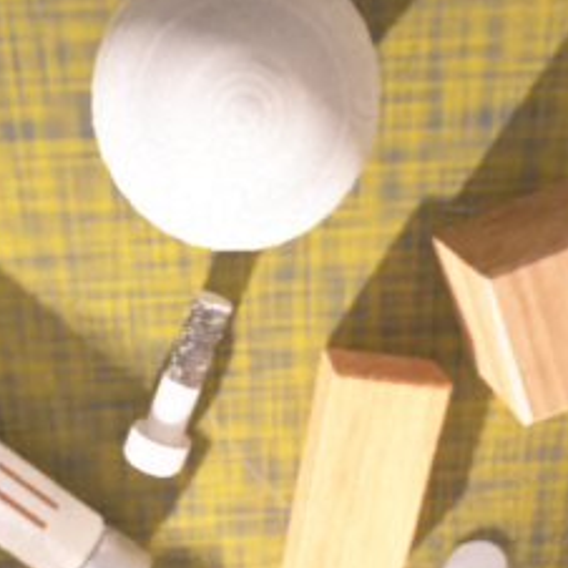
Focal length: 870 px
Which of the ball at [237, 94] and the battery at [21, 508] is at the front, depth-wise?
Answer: The ball.
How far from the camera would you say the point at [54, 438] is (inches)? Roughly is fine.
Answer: Approximately 9 inches.
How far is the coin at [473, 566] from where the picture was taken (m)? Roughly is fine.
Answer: Approximately 0.24 metres.
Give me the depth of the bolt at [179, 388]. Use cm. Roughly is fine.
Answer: Approximately 21 centimetres.
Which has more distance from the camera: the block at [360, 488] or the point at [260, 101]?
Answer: The block at [360, 488].
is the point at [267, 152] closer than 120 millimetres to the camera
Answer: No.
